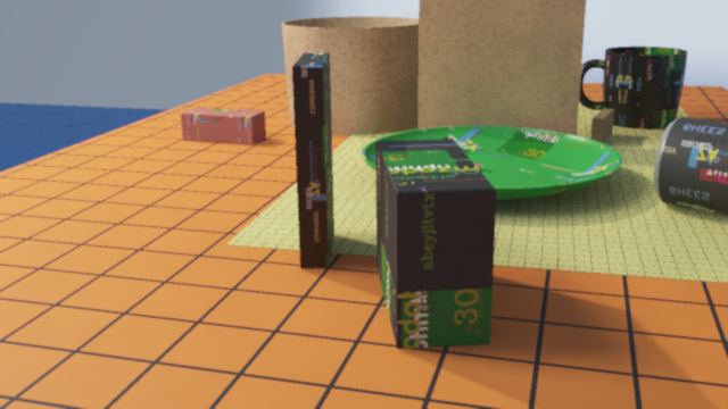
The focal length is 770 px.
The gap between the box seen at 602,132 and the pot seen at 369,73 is 19 centimeters.
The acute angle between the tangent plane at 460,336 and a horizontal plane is 90°.
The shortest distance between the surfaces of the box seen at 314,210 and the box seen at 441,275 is 3 centimeters.
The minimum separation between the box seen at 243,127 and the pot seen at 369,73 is 5 centimeters.
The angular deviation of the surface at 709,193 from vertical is 21°.
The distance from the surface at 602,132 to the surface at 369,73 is 24 centimeters.
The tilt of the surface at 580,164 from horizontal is 23°.
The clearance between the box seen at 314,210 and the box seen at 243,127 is 28 centimeters.
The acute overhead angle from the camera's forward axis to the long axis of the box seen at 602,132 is 27°.
